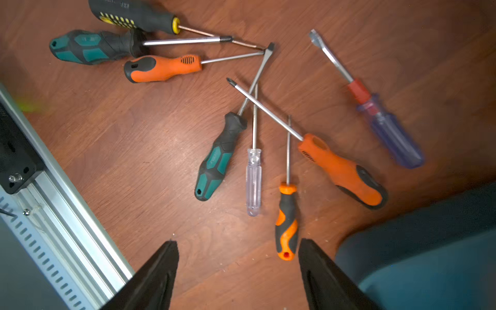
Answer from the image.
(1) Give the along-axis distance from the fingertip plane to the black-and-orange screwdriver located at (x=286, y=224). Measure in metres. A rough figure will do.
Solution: Around 0.07 metres to go.
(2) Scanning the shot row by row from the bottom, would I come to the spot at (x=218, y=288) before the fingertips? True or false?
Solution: True.
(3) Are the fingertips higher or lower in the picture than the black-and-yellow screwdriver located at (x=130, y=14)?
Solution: The fingertips are lower in the picture.
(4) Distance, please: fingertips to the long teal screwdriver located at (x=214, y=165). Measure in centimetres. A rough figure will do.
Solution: The long teal screwdriver located at (x=214, y=165) is 10 centimetres away.
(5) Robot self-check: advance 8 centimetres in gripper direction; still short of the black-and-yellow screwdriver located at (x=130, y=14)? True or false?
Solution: True.
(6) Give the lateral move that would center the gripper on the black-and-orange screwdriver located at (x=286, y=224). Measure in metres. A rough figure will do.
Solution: For the black-and-orange screwdriver located at (x=286, y=224): 0.05 metres to the right.
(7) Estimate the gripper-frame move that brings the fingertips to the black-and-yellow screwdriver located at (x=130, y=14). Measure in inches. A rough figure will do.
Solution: Using the gripper's own axes, the move from the fingertips to the black-and-yellow screwdriver located at (x=130, y=14) is 5 inches to the left, 5 inches up and 6 inches forward.
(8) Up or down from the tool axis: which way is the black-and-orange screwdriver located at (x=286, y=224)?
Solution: For pointing at the black-and-orange screwdriver located at (x=286, y=224), the required vertical shift in the gripper's frame is down.
